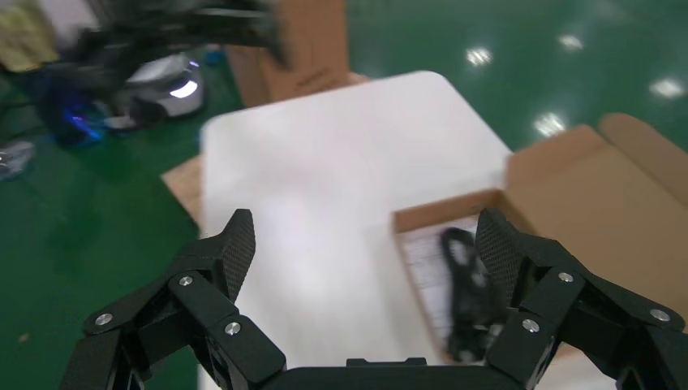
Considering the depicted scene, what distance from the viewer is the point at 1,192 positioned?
200.2cm

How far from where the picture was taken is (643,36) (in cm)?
188.1

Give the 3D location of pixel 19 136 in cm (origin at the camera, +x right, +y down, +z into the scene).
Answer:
(-222.2, -42.7, 238.6)

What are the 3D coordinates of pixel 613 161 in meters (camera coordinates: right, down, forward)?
(0.400, -0.056, 0.524)

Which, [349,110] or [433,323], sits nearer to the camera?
[433,323]

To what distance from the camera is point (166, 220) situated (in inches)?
64.01

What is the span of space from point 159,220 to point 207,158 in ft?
3.367

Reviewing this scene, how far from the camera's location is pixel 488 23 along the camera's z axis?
7.313ft

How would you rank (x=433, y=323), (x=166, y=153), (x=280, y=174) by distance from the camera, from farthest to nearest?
(x=166, y=153) > (x=280, y=174) > (x=433, y=323)

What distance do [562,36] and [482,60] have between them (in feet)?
1.600

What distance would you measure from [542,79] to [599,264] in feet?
5.512

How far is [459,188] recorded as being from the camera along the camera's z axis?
616mm

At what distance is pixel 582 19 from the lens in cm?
208.0

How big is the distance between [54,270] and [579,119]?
8.043 ft

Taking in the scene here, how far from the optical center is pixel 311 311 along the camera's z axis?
0.522 m

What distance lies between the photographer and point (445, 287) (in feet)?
1.673

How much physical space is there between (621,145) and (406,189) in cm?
33.2

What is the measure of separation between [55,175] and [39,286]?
79.7cm

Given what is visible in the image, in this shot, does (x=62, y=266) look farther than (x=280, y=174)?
Yes

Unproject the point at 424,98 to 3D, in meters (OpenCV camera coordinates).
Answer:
(0.173, -0.221, 0.781)

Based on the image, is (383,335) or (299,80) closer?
(383,335)

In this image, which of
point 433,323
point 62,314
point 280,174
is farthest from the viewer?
point 62,314

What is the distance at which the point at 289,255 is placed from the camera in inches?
23.31
